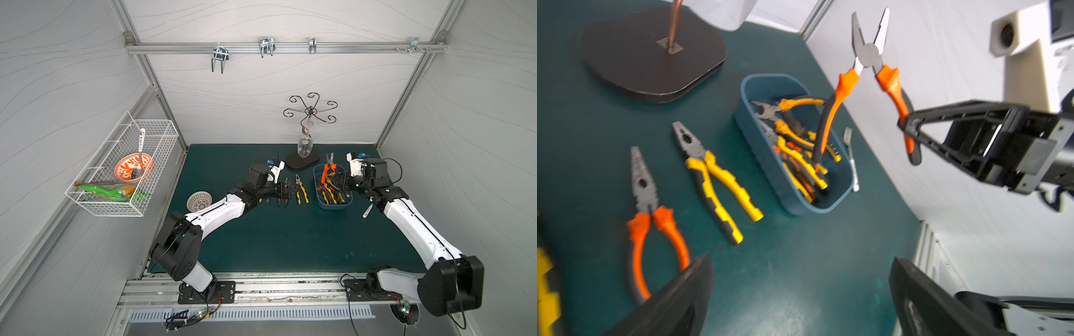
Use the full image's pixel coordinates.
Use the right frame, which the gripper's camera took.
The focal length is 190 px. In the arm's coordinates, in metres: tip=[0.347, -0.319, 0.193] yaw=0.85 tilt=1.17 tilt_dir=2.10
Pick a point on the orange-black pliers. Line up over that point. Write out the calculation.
Orange-black pliers: pixel (868, 55)
Spot straight below the gripper: (709, 286)
Offset right in the picture ≈ 0.047 m
Offset up in the picture ≈ 0.172 m
Picture right, in the arm's axes = (cos(yaw), sin(yaw)) = (cos(0.85), sin(0.85)) = (0.660, 0.751)
Picture up, in the arm's axes = (-sin(yaw), cos(yaw)) = (-0.751, 0.660)
Move = offset right × picture right + offset up × picture up = 0.047 × (0.660, 0.751) + 0.172 × (-0.751, 0.660) = (-0.098, 0.149) m
New position = tip + move = (0.347, -0.319) + (-0.098, 0.149) = (0.249, -0.170) m
Length of the move = √((-0.098)² + 0.149²) = 0.178 m
Lined up to begin with (within 0.02 m)? 0.178 ≥ 0.02, so no
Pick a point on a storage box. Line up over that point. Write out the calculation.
Storage box: pixel (758, 136)
Spot straight below the gripper: (709, 286)
Offset right in the picture ≈ 0.013 m
Offset up in the picture ≈ 0.186 m
Picture right, in the arm's axes = (cos(yaw), sin(yaw)) = (cos(0.85), sin(0.85)) = (0.660, 0.751)
Picture up, in the arm's axes = (-sin(yaw), cos(yaw)) = (-0.751, 0.660)
Move = offset right × picture right + offset up × picture up = 0.013 × (0.660, 0.751) + 0.186 × (-0.751, 0.660) = (-0.131, 0.133) m
New position = tip + move = (0.347, -0.319) + (-0.131, 0.133) = (0.216, -0.186) m
Length of the move = √((-0.131)² + 0.133²) = 0.187 m
Lined up to begin with (within 0.02 m)? 0.187 ≥ 0.02, so no
